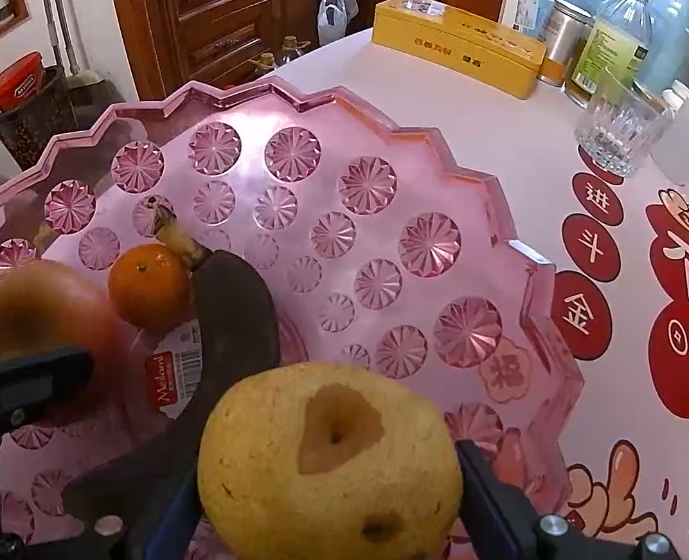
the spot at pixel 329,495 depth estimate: 2.8 inches
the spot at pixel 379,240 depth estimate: 7.1 inches
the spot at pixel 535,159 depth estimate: 11.4 inches
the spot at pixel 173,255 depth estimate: 6.5 inches
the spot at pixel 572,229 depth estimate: 9.8 inches
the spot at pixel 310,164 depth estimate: 7.6 inches
